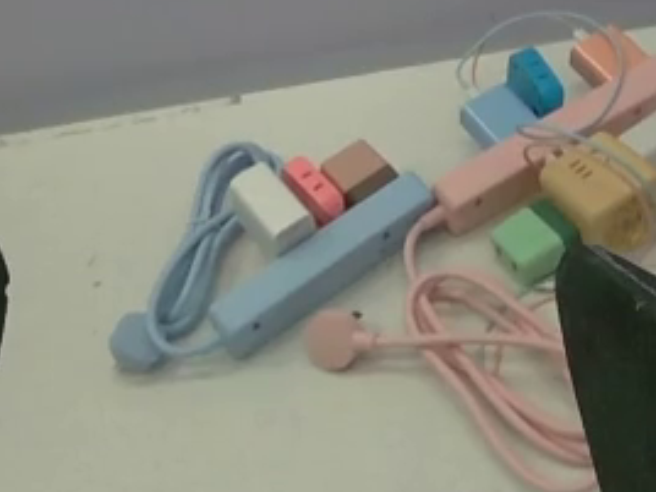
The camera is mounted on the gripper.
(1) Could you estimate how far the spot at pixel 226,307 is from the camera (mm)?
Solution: 628 mm
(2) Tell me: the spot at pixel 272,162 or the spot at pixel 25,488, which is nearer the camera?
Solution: the spot at pixel 25,488
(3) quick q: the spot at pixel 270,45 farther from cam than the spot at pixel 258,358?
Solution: yes
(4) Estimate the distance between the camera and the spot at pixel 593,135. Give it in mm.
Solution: 631 mm
